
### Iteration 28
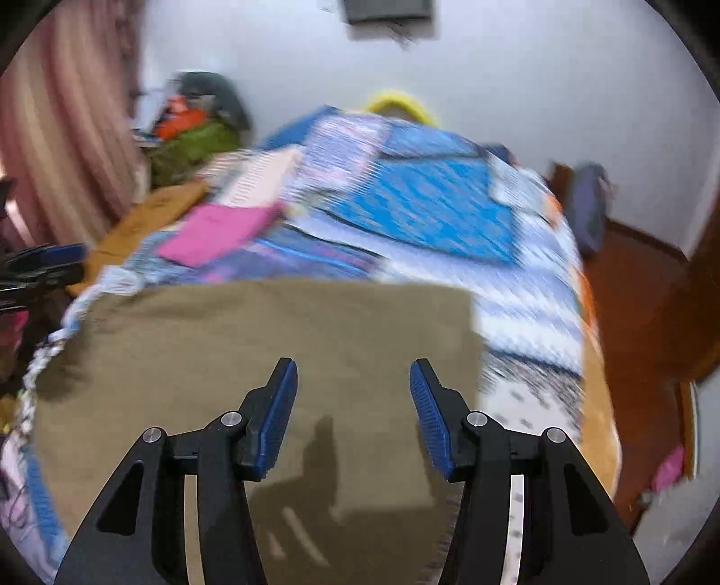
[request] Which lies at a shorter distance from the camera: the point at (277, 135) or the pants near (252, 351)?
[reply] pants near (252, 351)

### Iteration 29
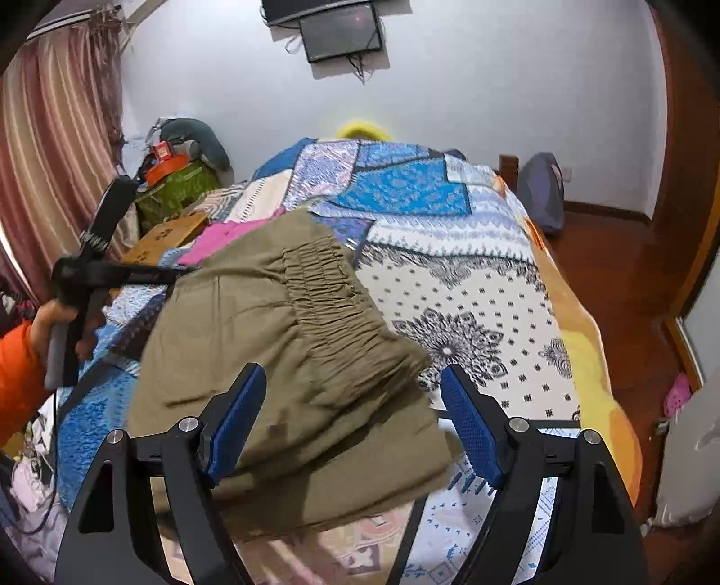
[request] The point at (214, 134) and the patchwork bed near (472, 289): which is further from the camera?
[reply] point at (214, 134)
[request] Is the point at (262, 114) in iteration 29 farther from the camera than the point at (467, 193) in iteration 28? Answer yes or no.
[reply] yes
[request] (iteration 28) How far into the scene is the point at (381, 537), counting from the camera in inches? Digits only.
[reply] 4.7
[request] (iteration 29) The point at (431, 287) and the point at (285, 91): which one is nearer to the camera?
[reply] point at (431, 287)
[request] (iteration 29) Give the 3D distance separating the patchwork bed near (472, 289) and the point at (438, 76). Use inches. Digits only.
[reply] 54.8
